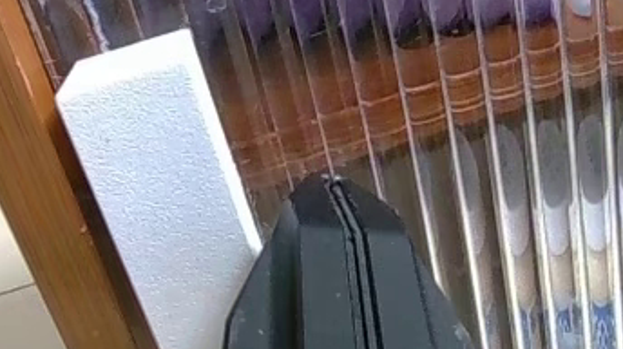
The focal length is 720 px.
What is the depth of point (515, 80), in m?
0.122
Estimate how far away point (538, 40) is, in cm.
11.9
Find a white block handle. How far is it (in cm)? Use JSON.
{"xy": [158, 196], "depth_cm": 9.3}
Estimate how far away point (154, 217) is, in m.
0.094
